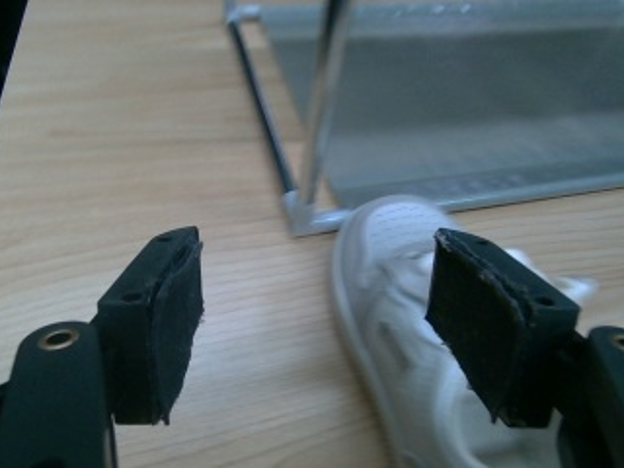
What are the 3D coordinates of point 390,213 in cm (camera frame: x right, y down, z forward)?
(3.7, -1.0, 20.7)

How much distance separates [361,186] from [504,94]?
0.574 ft

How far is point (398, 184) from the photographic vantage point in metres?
0.271

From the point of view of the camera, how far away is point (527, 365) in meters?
0.074

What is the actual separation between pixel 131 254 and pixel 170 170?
0.065 m

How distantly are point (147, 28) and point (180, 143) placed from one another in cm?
14.9

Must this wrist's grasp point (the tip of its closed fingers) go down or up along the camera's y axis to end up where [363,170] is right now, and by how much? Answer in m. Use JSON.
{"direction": "up", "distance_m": 0.048}

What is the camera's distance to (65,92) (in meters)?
0.283

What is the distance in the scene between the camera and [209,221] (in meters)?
0.234

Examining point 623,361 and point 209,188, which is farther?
point 209,188

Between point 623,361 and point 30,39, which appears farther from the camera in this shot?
point 30,39

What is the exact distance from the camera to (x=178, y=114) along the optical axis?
0.287 metres

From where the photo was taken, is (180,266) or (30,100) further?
(30,100)

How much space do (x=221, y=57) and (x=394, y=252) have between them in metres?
0.241

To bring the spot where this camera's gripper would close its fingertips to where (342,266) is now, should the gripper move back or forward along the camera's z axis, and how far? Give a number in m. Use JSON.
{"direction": "forward", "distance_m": 0.088}

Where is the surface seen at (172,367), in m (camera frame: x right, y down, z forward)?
(-0.026, 0.025, 0.078)

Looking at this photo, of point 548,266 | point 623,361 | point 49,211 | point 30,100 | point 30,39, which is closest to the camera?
point 623,361

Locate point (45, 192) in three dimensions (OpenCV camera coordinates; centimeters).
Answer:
(-15.1, -2.4, 22.8)

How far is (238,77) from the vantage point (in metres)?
0.324

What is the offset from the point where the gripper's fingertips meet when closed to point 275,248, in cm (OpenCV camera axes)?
(-2.0, 0.0, 11.6)

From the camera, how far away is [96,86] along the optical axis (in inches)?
11.50

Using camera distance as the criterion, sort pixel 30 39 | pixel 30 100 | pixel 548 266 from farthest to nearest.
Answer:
1. pixel 30 39
2. pixel 30 100
3. pixel 548 266

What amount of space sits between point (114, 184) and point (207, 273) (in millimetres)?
84

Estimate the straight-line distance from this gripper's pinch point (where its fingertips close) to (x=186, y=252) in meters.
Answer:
0.037

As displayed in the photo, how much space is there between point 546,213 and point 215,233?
207 millimetres

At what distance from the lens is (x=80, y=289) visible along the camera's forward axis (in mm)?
196

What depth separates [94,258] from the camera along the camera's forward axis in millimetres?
208
